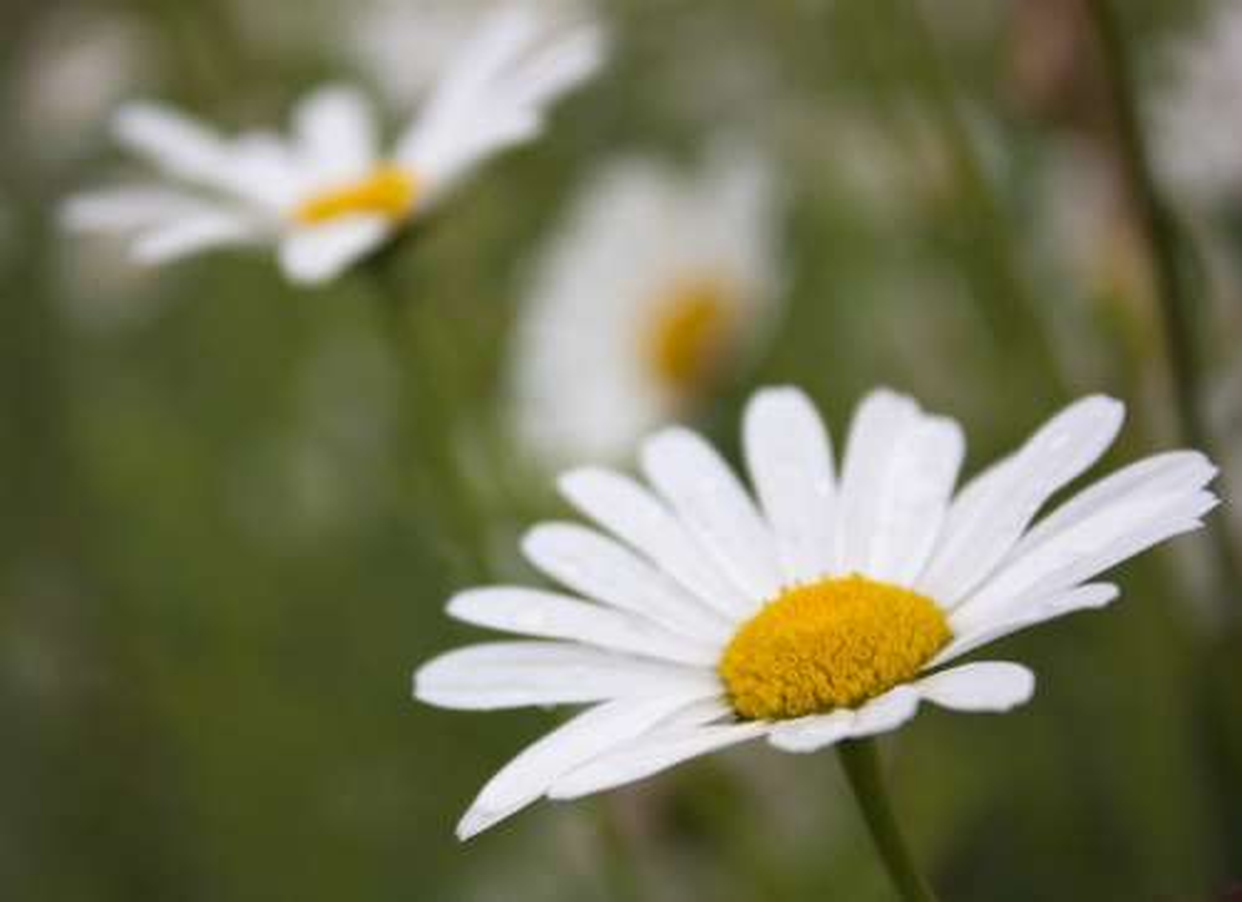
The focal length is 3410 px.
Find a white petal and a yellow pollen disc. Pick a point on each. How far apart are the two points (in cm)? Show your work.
White petal: at (547, 677), depth ≈ 20.2 cm
Yellow pollen disc: at (830, 647), depth ≈ 19.6 cm
Gap across the image ≈ 1.7 cm
Depth gap = 20.2 − 19.6 = 0.6 cm
Straight-line distance = √(gap across the image² + depth gap²) = √(1.7² + 0.6²) = 1.8 cm
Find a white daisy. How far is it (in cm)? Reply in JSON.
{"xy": [796, 590], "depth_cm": 20.9}
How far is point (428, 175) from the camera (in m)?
0.286
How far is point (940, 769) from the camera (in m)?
0.305
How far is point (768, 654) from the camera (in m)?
0.200
